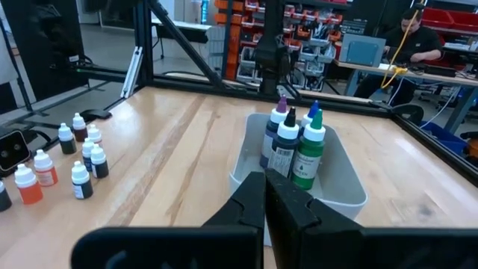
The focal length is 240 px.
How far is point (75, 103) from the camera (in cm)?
248.6
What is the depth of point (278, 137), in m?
0.325
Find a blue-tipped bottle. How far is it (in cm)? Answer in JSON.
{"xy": [309, 116], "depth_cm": 35.6}
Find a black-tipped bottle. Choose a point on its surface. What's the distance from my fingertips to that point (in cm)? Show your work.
Where the fingertips would meet: pixel (263, 177), depth ~ 10.9 cm
Black-tipped bottle: pixel (286, 141), depth ~ 32.2 cm
Forward = object depth - fingertip depth = 32.2 - 10.9 = 21.3 cm
Right of the fingertips ~ 5.1 cm
Down from the fingertips ~ -1.1 cm
Distance = sqrt(forward**2 + right**2 + down**2) = sqrt(21.3**2 + 5.1**2 + (-1.1)**2) = 21.9 cm
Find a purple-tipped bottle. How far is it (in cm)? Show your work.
Location: (279, 111)
Edges: (260, 162), (285, 97)
Size in the image = sqrt((285 - 260)**2 + (162 - 97)**2) = 70 px
Physical size ~ 11.3 cm
Depth = focal length * physical size / size in the image = 240 * 11.3 / 70 = 38.7 cm
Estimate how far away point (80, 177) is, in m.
0.284
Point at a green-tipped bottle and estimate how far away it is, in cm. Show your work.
Location: (308, 157)
Edges: (298, 146), (322, 152)
Size in the image = sqrt((322 - 298)**2 + (152 - 146)**2) = 25 px
Physical size ~ 3.4 cm
Depth = focal length * physical size / size in the image = 240 * 3.4 / 25 = 32.6 cm
